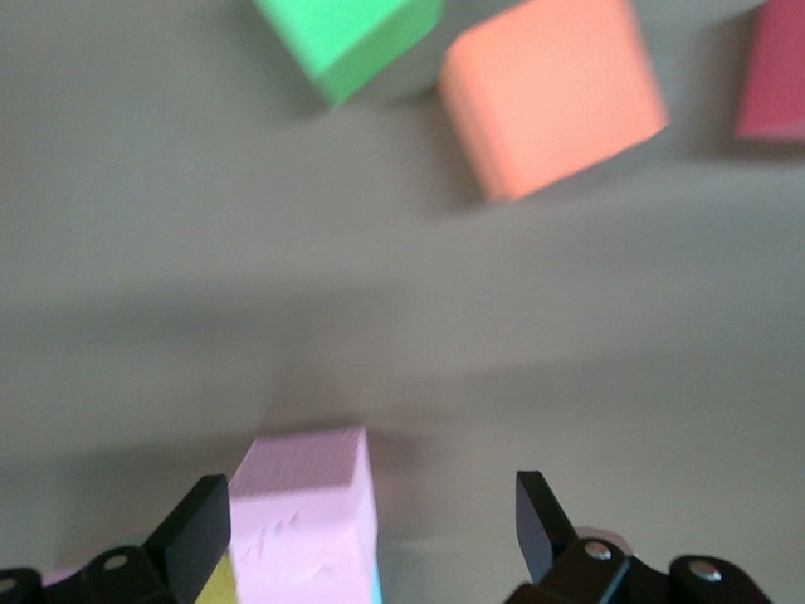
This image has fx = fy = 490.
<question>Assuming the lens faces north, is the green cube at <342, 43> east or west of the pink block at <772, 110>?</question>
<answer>west</answer>
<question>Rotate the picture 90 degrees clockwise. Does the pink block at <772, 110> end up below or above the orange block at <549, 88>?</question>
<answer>below</answer>
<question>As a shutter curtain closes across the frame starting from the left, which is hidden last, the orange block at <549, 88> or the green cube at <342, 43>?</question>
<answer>the orange block</answer>
